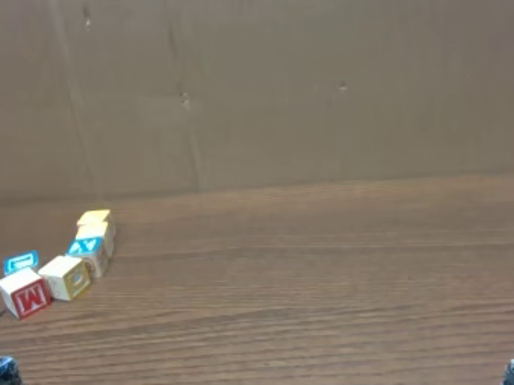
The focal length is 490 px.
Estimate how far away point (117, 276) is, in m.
0.486
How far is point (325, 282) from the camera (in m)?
0.435
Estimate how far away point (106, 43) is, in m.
0.587
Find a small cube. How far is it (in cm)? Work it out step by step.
Location: (65, 273)
Edges: (55, 258), (79, 295)
Size in the image = √((79 − 55)² + (295 − 258)²) = 44 px
Actual size ≈ 4.2 cm
Depth = focal length × actual size ÷ size in the image = 490 × 4.2 ÷ 44 = 46.8 cm
